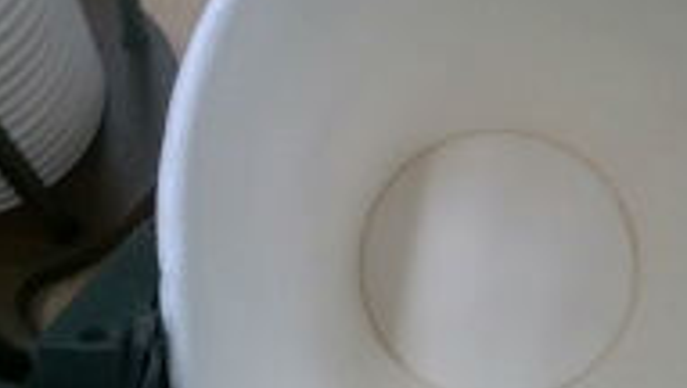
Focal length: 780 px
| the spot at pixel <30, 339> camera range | 8 inches. |
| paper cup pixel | <523, 282> |
